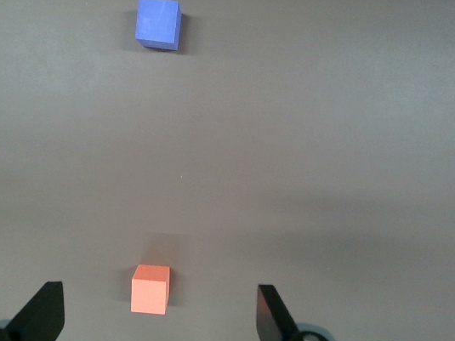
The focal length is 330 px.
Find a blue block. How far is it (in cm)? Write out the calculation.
Position in the image: (159, 15)
Endpoints: (137, 21), (179, 25)
Size in pixels = sqrt((179 - 137)^2 + (25 - 21)^2) = 42 px
Physical size ≈ 6.4 cm
Distance from the camera = focal length * physical size / size in pixels = 330 * 6.4 / 42 = 50.3 cm
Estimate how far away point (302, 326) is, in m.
0.630
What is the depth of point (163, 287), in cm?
57.1
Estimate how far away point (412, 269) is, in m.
0.598
